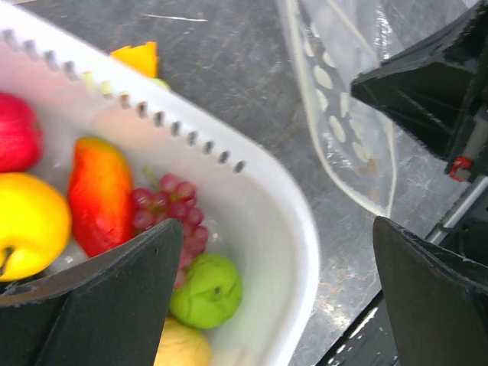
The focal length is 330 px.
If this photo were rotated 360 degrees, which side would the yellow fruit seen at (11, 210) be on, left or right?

Left

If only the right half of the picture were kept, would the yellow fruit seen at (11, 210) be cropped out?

Yes

